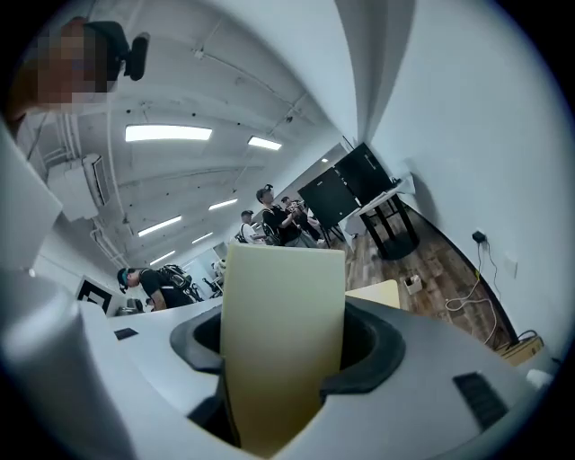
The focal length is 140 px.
1. Compare the depth of the spot at (226,189) and the folder at (283,324); which is closer to the camera?
folder at (283,324)
2. Compare the depth of the spot at (365,261) and the spot at (300,174); which is closer to the camera?
spot at (365,261)
3. Compare the depth of the spot at (194,193) and the spot at (267,193); which is closer to the camera?
spot at (267,193)
4. Compare the depth of the spot at (334,211) and the spot at (214,123); which is closer to the camera?
spot at (334,211)
